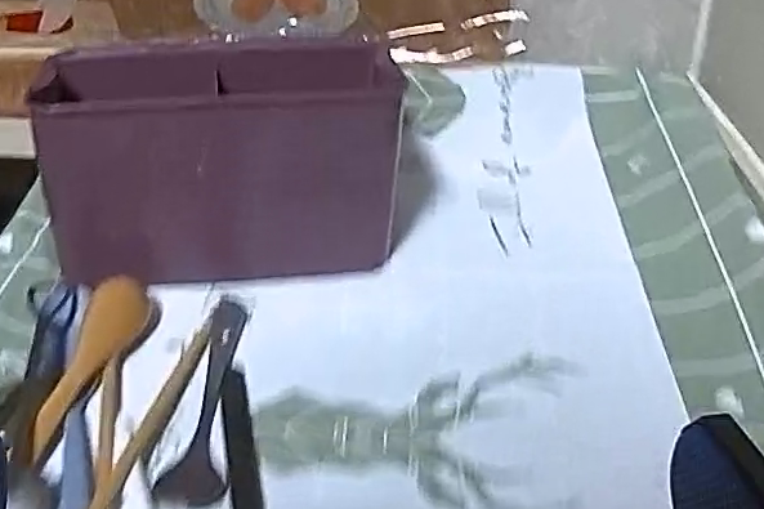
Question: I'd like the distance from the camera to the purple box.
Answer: 37.8 cm.

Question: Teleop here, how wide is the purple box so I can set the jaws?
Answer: 17.9 cm.

